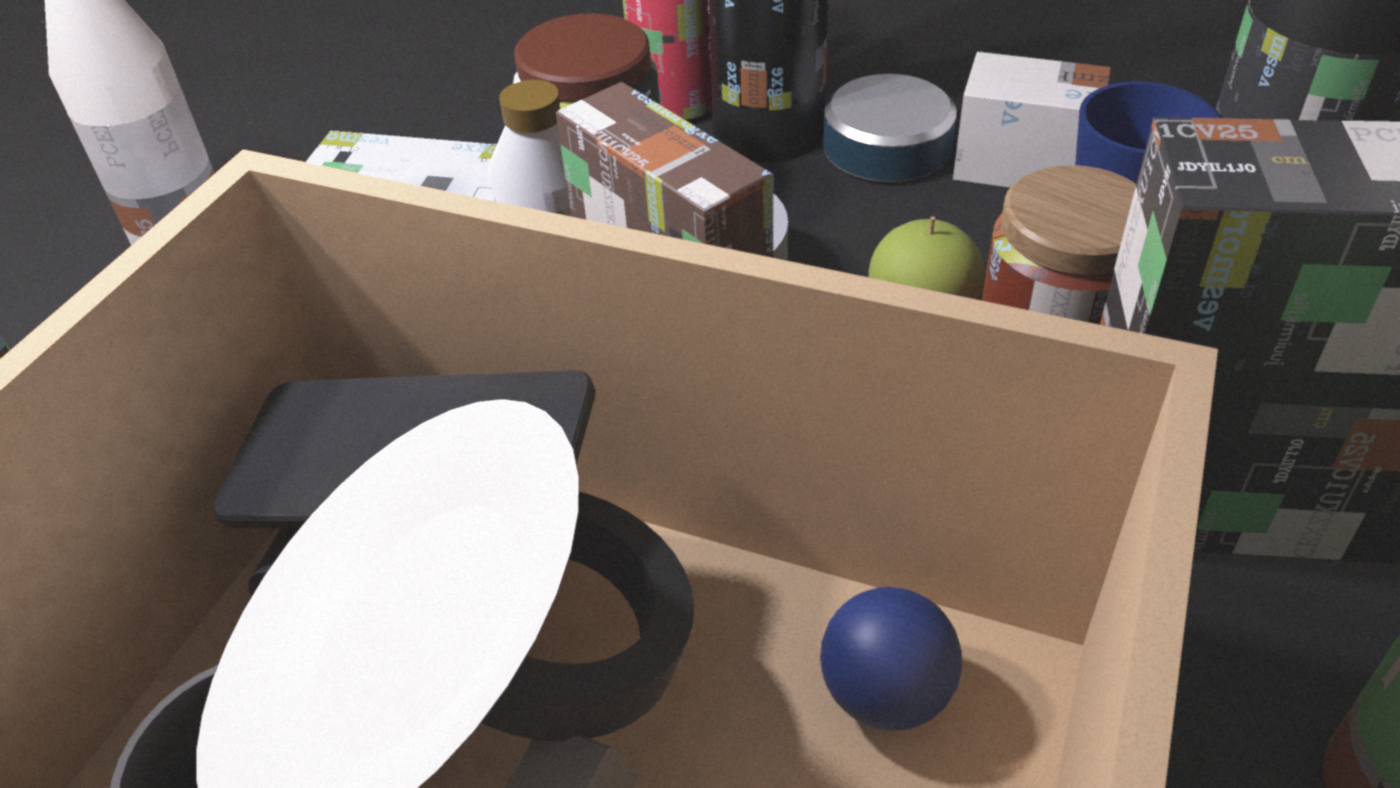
**The ball at <891, 658> or the can at <889, 128>, farther from camera?**
The can.

**check: width of the ball at <891, 658> < 12 cm?**
Yes.

**Is the can at <889, 128>'s width bigger than 4 cm?**
Yes.

**which is deeper the plate at <397, 608> or the box at <1021, 116>**
The box.

